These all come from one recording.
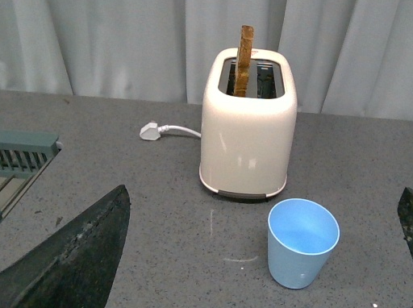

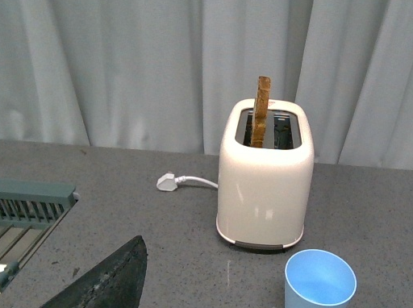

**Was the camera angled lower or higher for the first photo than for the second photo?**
Lower.

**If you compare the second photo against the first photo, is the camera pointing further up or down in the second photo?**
Up.

